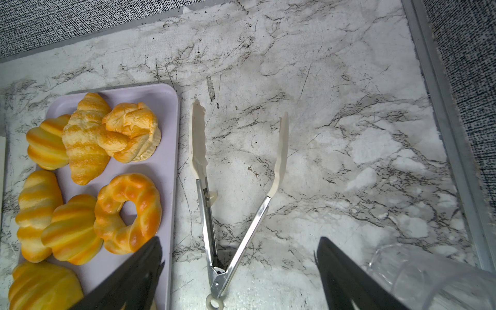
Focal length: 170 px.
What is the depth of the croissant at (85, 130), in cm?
25.9
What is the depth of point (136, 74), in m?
0.313
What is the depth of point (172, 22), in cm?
31.6
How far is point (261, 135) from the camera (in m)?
0.252
